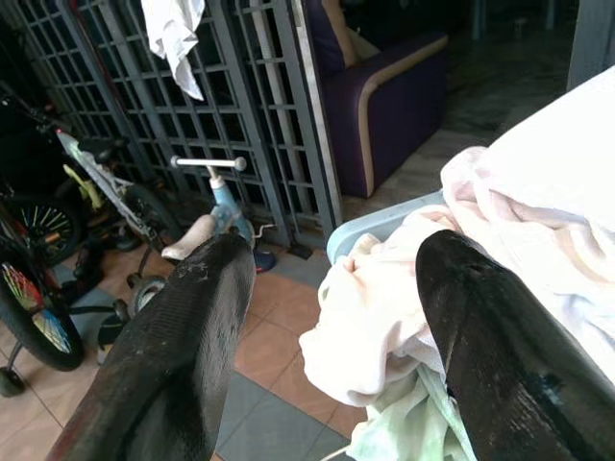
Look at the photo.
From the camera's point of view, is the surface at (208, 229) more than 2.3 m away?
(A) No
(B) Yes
(A) No
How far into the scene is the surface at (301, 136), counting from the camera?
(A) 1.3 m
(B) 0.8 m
(A) 1.3 m
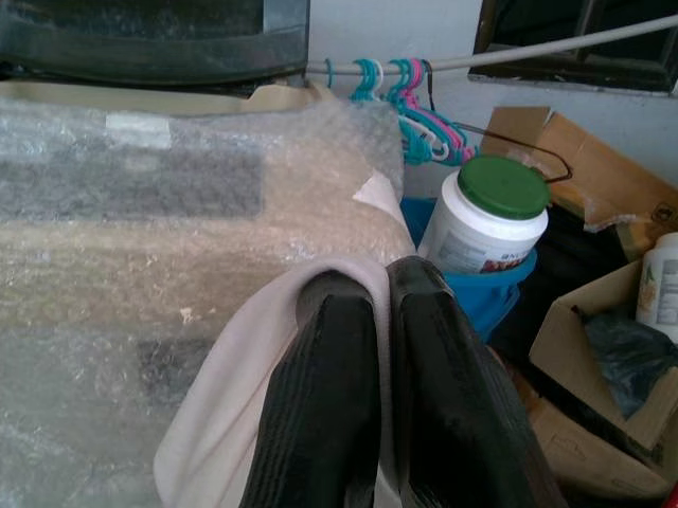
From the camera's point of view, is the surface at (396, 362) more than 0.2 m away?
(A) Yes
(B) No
(B) No
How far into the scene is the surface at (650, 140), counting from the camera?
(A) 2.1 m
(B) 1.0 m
(B) 1.0 m
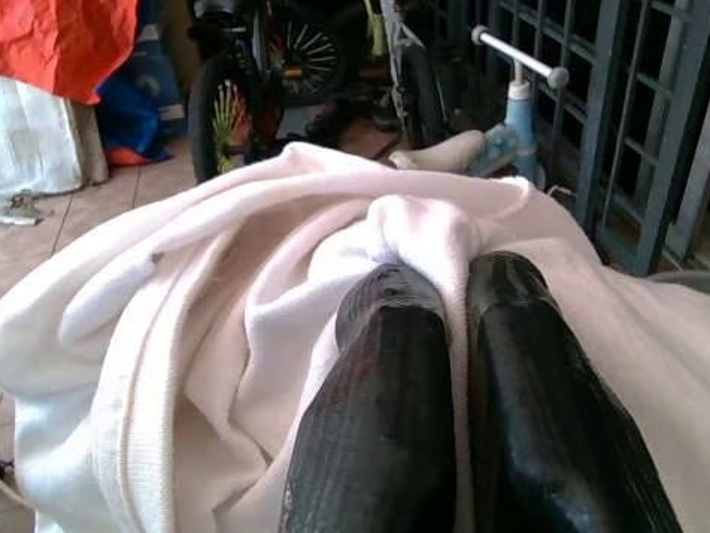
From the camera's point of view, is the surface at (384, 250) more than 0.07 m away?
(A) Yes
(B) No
(A) Yes
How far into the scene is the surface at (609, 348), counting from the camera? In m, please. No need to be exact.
0.1 m.
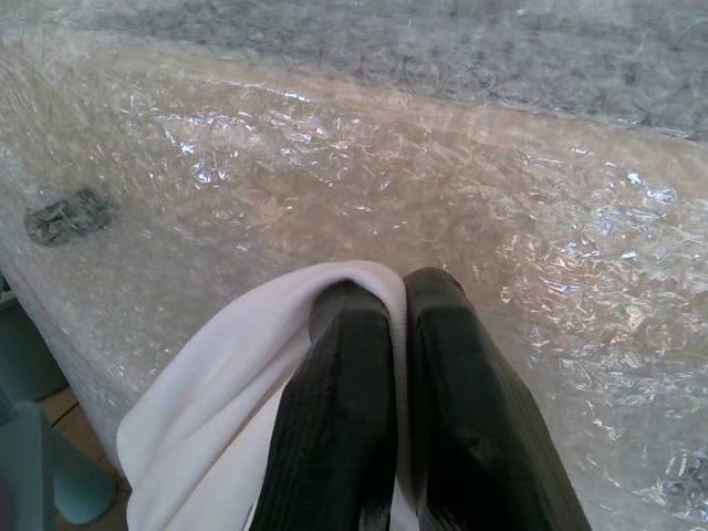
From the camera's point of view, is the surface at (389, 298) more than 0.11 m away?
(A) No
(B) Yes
(A) No
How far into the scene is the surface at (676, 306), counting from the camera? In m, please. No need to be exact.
0.1 m.
